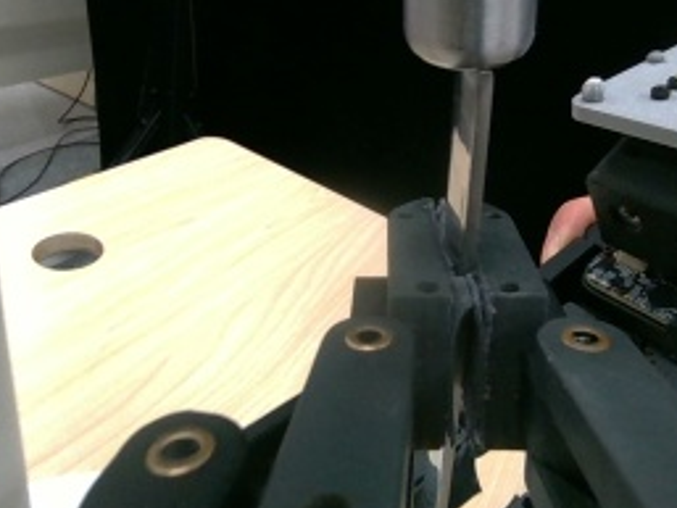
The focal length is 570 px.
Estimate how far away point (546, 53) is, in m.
1.16
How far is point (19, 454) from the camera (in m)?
0.13
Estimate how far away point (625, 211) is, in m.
0.16
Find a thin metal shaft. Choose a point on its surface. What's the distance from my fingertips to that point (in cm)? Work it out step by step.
Where the fingertips would meet: at (438, 248), depth ≈ 11.4 cm
Thin metal shaft: at (478, 80), depth ≈ 7.9 cm
Ahead = object depth - fingertip depth = 7.9 - 11.4 = -3.5 cm
Right of the fingertips ≈ 0.3 cm
Down from the fingertips ≈ -2.6 cm
Straight-line distance = sqrt(ahead^2 + right^2 + down^2) = sqrt((-3.5)^2 + 0.3^2 + (-2.6)^2) = 4.4 cm
